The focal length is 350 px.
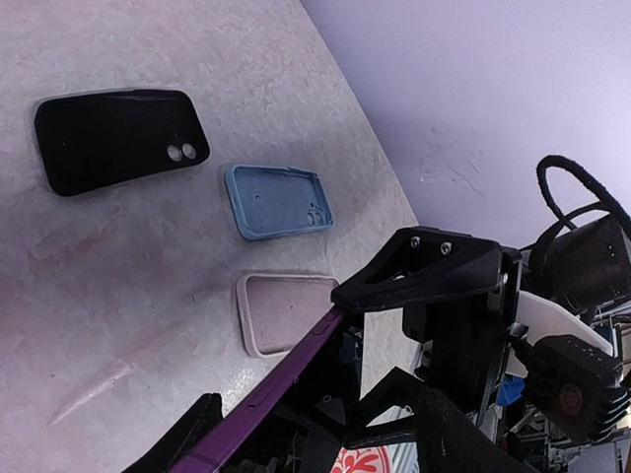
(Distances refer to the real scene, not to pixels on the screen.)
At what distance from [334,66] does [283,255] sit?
1.531 ft

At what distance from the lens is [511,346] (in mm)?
168

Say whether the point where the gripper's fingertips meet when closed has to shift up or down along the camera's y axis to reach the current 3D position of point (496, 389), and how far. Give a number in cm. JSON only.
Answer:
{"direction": "down", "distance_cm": 3.9}

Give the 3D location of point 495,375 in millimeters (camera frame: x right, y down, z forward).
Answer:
(101, 79, 169)

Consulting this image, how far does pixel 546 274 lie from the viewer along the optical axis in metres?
0.214

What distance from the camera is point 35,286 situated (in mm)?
165

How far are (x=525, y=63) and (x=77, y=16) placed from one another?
732 millimetres

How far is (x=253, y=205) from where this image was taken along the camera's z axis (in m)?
0.345

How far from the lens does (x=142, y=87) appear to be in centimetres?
27.1

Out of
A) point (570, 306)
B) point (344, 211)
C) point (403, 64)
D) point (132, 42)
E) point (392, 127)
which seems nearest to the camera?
point (570, 306)

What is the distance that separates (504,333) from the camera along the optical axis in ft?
0.541

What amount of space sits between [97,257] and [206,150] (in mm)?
149

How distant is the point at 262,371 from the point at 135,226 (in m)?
0.164

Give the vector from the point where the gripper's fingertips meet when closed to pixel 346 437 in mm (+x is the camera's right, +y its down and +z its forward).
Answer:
(14, 50, 62)

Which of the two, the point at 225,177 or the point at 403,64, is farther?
the point at 403,64

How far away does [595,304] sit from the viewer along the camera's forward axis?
0.603 ft

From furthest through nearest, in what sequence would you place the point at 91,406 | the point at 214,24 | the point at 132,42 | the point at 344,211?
the point at 344,211
the point at 214,24
the point at 132,42
the point at 91,406

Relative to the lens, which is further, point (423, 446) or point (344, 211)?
point (344, 211)

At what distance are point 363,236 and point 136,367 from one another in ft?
1.222

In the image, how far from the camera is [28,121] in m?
0.179

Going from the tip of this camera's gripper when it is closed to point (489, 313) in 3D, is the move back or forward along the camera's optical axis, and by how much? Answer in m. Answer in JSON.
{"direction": "forward", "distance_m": 0.074}

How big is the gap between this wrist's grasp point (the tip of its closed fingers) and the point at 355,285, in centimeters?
6.0

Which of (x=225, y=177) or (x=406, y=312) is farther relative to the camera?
(x=225, y=177)

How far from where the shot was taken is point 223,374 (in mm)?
258

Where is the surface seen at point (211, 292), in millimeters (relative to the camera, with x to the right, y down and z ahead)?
(-87, 45, 276)

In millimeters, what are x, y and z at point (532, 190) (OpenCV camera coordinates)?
(467, -100, 650)

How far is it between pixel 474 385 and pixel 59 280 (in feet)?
0.853
